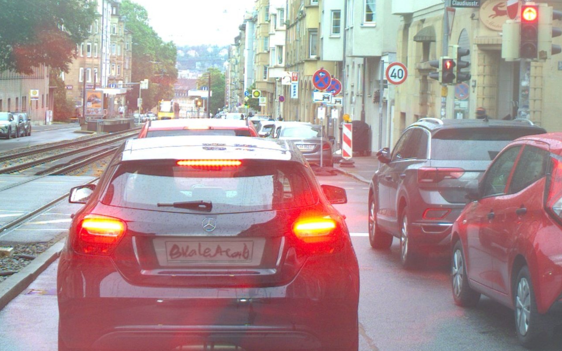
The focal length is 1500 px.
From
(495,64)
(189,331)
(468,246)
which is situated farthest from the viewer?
(495,64)

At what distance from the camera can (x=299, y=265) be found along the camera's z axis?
8469 mm

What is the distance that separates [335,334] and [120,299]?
1.22 m

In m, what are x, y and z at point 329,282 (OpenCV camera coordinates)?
(0.27, 0.59, 8.47)

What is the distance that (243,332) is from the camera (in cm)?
839

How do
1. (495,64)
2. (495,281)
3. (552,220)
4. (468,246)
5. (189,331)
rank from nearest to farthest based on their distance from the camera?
(189,331)
(552,220)
(495,281)
(468,246)
(495,64)

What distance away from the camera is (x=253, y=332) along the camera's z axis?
838 centimetres

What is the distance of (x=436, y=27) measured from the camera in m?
44.0

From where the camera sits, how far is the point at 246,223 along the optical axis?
8.43m

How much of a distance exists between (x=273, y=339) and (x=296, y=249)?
1.67 ft

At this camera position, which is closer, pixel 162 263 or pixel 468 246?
pixel 162 263

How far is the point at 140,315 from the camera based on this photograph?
8468mm

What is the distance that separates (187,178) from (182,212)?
0.65ft

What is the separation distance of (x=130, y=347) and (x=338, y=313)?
1.18 meters

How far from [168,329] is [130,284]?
33 centimetres

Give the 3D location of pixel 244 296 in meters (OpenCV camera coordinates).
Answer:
(-0.21, 0.67, 8.43)

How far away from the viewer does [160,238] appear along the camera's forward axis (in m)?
8.38

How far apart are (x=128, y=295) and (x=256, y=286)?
710 mm

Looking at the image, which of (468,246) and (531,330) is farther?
(468,246)

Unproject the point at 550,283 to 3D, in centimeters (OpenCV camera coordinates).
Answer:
(176, 70, 991)

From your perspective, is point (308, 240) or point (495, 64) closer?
point (308, 240)

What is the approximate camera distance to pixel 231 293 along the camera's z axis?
842 cm

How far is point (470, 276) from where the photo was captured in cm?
1259
